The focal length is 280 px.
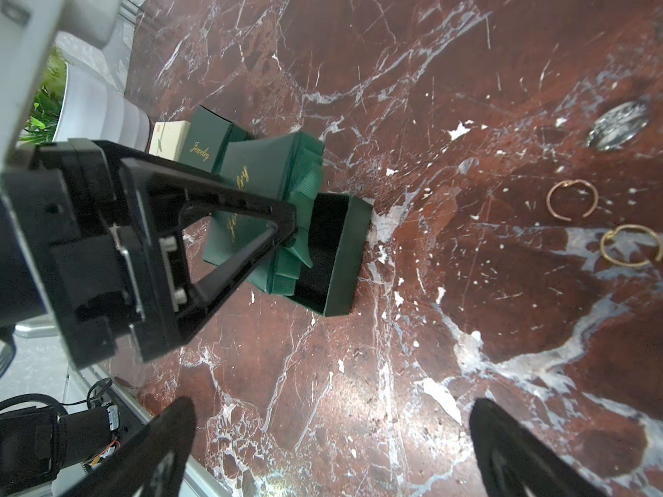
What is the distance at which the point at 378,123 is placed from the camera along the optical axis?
222 mm

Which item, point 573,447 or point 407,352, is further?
point 407,352

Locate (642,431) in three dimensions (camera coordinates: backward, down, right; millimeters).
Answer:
(-125, 75, 137)

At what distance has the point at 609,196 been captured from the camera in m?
0.140

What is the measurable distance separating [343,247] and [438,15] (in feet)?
0.561

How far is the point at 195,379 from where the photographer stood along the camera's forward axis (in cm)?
32.9

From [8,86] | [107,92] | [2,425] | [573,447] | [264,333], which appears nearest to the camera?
[8,86]

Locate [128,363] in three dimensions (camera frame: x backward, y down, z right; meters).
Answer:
(-0.444, 0.171, -0.325)

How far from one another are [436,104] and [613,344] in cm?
16.1

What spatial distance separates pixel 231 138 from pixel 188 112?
19.3 cm

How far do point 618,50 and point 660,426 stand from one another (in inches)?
6.57

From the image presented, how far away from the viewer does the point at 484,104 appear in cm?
17.8

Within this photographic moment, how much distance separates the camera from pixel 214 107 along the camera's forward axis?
375 millimetres

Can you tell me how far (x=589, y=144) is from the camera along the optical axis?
0.137 m

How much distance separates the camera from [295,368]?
243 mm

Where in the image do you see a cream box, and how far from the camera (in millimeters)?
(169, 136), 360 millimeters

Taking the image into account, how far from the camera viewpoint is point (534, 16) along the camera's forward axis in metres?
0.167

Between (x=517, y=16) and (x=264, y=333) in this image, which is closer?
(x=517, y=16)
